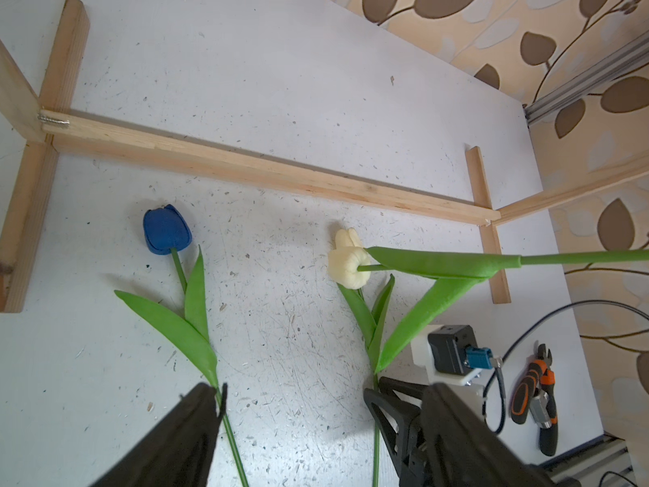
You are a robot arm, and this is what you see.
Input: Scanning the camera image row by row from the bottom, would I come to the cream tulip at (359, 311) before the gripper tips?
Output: No
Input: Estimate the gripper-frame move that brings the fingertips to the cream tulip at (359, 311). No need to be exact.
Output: 4 cm right, 13 cm down, 20 cm forward
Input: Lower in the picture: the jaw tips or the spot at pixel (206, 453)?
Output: The spot at pixel (206, 453)
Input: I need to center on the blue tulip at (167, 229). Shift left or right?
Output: Left
